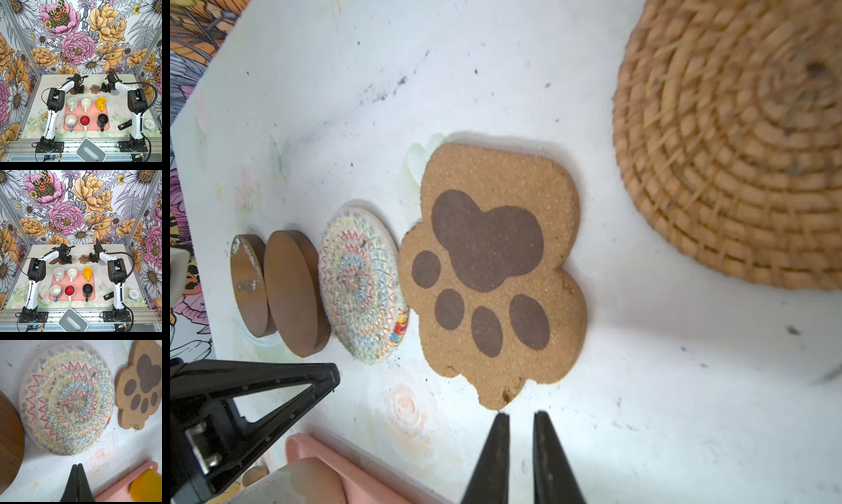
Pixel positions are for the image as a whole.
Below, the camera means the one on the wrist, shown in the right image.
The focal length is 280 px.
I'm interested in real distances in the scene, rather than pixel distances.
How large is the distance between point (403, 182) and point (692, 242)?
0.15m

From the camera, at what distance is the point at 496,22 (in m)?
0.13

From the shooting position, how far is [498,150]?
5.05 inches

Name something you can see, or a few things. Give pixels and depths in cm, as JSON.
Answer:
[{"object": "rattan round", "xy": [779, 152], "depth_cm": 7.7}]

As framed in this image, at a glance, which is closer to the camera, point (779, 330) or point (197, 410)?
point (779, 330)

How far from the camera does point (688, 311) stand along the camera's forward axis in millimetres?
94

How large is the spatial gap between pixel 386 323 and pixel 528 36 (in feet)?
0.56

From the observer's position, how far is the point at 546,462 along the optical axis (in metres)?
0.07

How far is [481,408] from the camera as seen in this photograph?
15.7 centimetres

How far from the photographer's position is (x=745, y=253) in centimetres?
8.1

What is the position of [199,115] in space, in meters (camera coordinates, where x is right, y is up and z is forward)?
(-0.388, 0.162, 0.390)

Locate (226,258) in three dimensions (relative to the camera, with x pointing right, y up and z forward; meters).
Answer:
(-0.375, -0.009, 0.401)

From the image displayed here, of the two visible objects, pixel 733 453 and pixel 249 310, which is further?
pixel 249 310

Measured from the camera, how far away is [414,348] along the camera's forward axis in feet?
0.61

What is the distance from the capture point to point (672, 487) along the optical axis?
0.335 feet

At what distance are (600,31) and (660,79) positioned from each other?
0.03 metres

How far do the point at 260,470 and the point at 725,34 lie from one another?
25.16 inches

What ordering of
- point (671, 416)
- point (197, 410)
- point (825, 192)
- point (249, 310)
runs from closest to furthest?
point (825, 192), point (671, 416), point (197, 410), point (249, 310)
